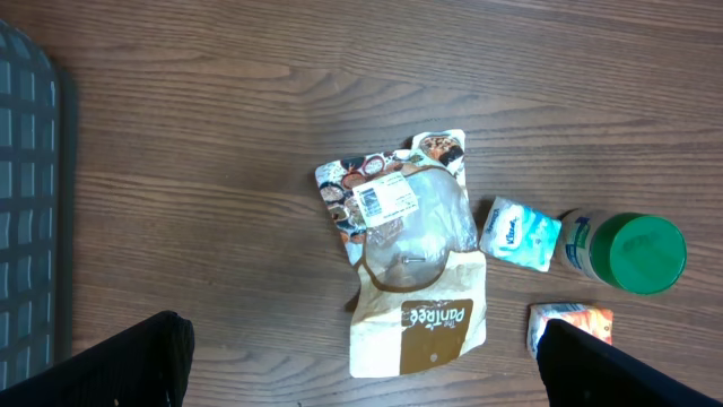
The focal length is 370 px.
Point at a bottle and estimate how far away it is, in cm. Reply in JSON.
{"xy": [626, 249], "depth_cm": 29.3}
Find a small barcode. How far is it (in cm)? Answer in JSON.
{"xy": [369, 198], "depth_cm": 31.3}
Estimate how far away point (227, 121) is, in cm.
35.5
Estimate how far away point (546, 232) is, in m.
0.34
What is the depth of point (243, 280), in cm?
36.4
